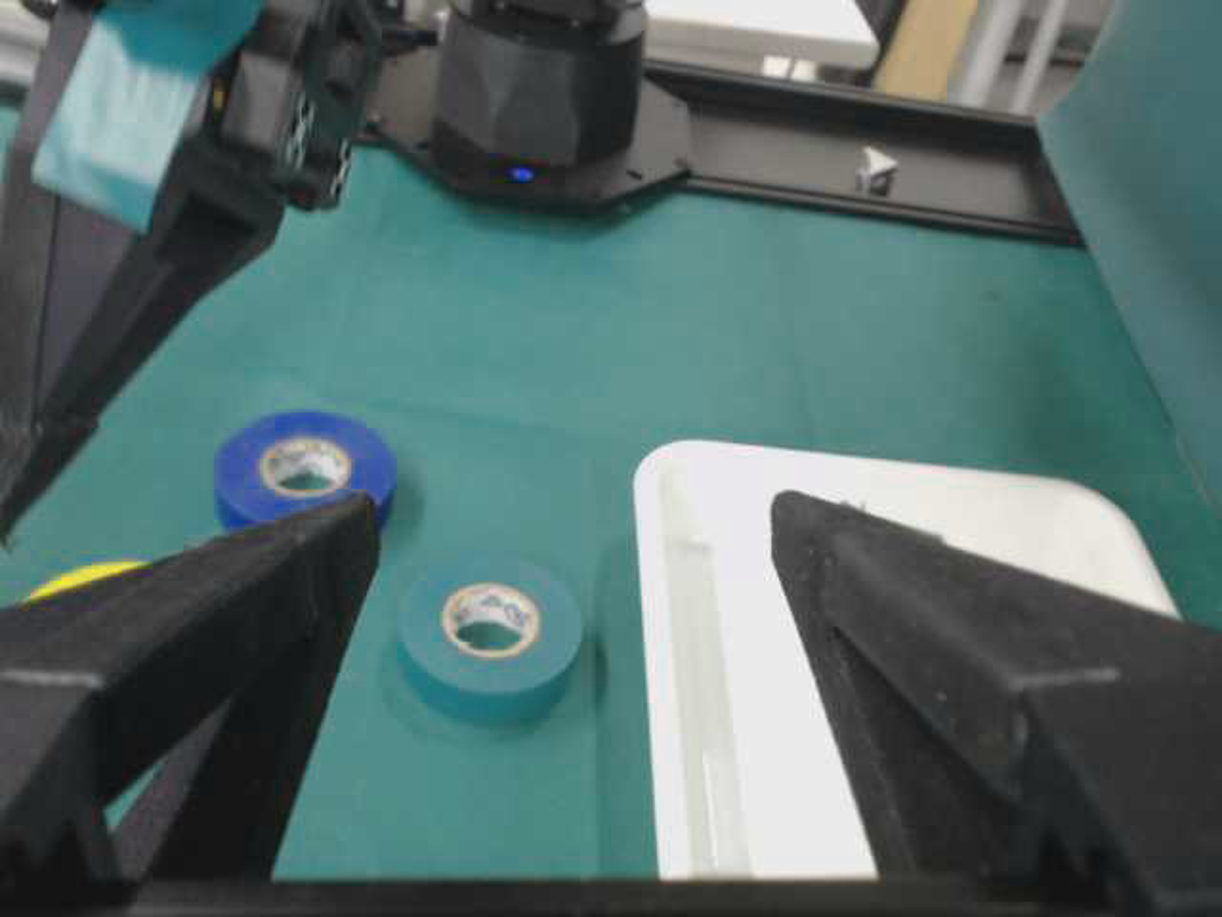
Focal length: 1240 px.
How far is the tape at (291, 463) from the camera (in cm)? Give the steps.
True span ≈ 7.2 cm
Opposite edges: (214, 473), (395, 466)
Span in pixels = sqrt((395 - 214)^2 + (473 - 466)^2) = 181 px
Distance = focal length * true span / span in pixels = 1240 * 7.2 / 181 = 49.3 cm
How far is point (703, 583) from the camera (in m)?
0.52
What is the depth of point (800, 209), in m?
0.77
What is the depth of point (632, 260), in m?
0.69
